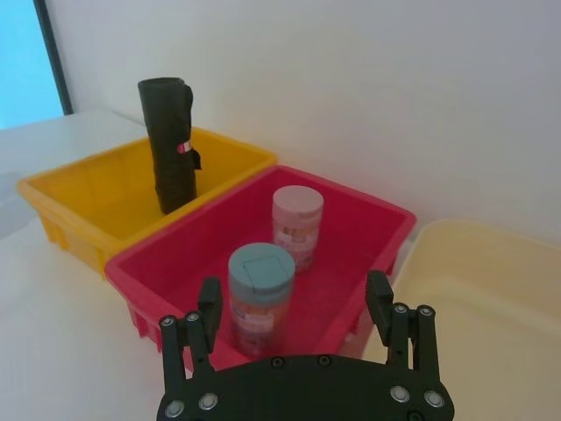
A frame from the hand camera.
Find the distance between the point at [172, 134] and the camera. 37.4 centimeters
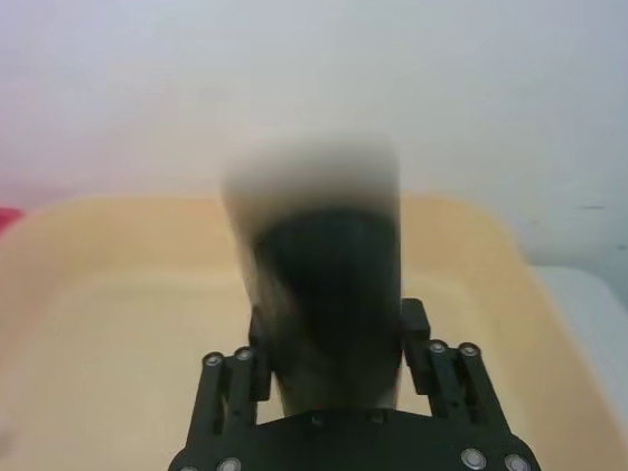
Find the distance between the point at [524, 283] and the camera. 28.1 centimeters
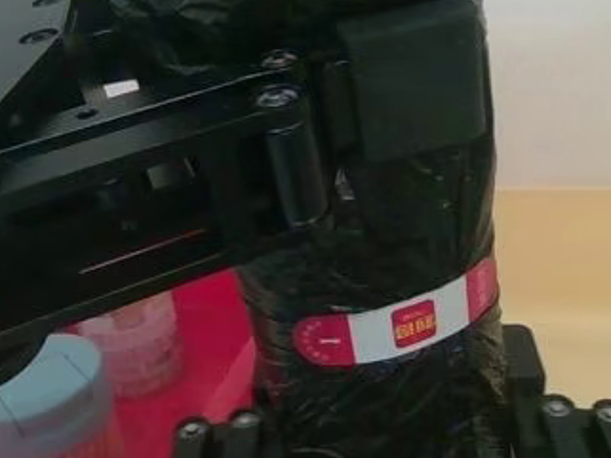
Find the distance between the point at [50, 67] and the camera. 11.0 centimeters
